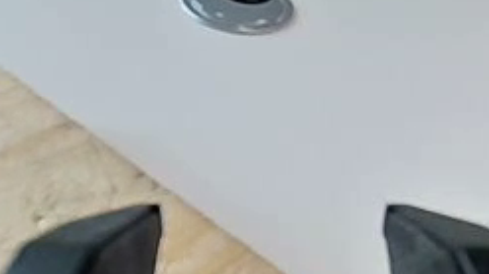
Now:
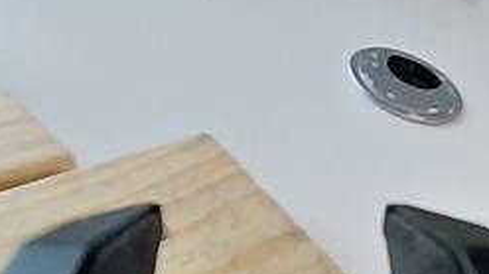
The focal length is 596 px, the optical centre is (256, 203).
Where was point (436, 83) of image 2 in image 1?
out of view
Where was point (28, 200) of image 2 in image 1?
out of view
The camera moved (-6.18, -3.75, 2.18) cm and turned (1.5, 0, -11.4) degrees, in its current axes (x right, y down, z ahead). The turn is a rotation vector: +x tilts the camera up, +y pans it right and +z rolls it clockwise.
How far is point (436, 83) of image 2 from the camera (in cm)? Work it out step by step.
In image 1: out of view, so can't triangulate
Depth ≈ 29.4 cm
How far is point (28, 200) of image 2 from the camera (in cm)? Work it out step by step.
In image 1: out of view, so can't triangulate
Depth ≈ 14.3 cm
